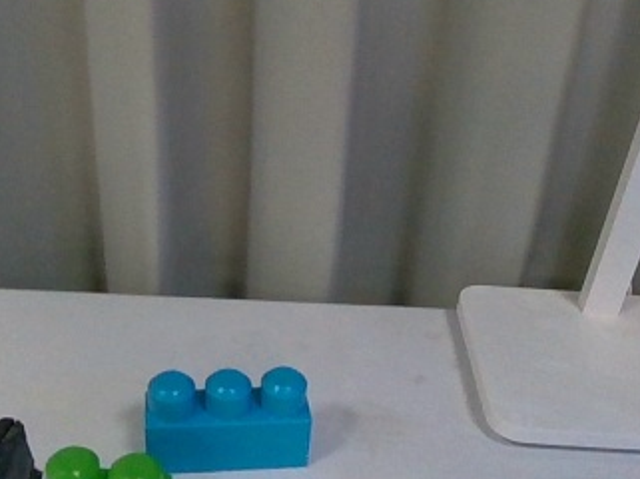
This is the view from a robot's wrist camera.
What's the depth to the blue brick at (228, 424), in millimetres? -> 458 millimetres
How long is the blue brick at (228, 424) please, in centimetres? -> 9 centimetres
